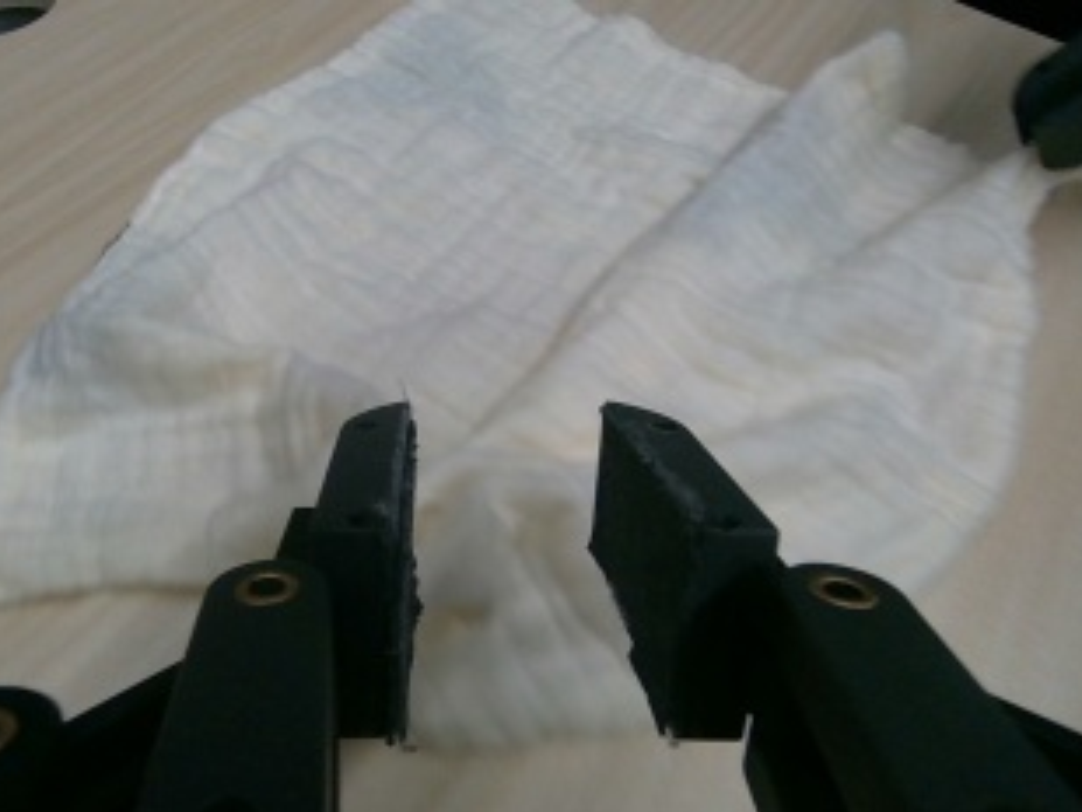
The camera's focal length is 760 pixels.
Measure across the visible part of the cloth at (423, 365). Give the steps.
Physical size ≈ 25.2 cm
Edge pixels: (47, 325), (1015, 428)
Size in pixels = √((1015 - 47)² + (428 - 325)²) = 973 px
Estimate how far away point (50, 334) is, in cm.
19.6
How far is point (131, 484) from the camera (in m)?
0.17
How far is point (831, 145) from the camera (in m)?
0.25
